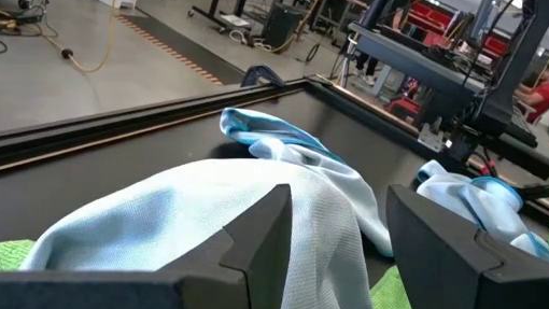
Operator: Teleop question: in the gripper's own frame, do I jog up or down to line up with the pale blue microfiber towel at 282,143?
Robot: down
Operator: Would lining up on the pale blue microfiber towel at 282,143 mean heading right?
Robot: no
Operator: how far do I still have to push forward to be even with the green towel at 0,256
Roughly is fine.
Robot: approx. 62 mm
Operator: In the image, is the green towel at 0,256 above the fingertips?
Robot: no
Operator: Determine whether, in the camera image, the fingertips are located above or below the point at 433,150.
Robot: below
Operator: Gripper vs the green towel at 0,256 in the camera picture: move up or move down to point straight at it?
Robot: down
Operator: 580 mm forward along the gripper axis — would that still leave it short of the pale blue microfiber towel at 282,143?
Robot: no
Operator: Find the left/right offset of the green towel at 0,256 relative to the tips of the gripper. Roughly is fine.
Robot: left 183 mm
